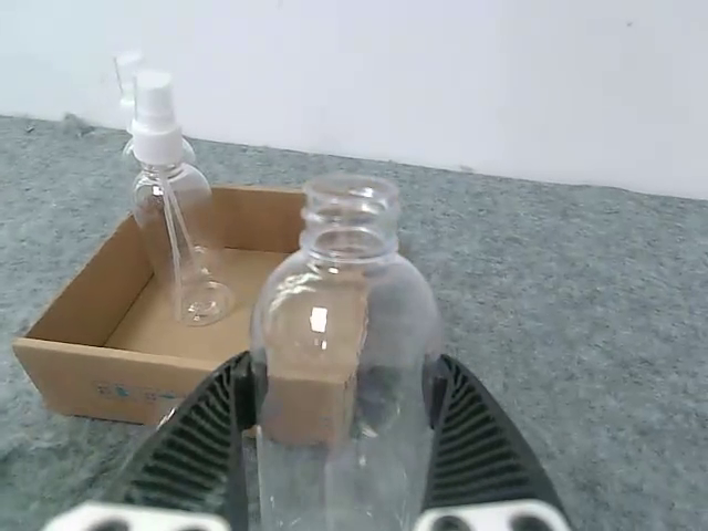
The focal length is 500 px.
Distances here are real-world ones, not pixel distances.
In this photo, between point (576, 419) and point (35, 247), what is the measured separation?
1.543 feet

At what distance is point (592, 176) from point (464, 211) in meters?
0.155

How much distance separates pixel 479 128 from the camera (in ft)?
1.760

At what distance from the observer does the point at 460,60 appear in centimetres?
49.6

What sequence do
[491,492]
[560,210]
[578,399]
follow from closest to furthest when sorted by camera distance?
[491,492] → [578,399] → [560,210]

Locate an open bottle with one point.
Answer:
[345,332]

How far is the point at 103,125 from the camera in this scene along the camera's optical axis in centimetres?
62.4

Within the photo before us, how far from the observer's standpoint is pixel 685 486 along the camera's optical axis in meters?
0.291

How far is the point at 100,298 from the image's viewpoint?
0.337 m

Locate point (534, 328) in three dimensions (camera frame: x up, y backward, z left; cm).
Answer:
(-4.7, -38.5, -13.1)

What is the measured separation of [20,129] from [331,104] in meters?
0.401

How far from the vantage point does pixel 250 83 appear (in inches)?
22.01

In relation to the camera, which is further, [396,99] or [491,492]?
[396,99]

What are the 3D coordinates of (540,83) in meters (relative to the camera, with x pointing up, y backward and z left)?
(0.181, -0.493, -0.173)

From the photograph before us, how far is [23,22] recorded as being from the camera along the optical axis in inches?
22.32

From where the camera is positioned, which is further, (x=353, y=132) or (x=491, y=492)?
(x=353, y=132)

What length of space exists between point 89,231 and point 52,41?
0.266m

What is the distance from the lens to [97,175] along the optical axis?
1.822ft
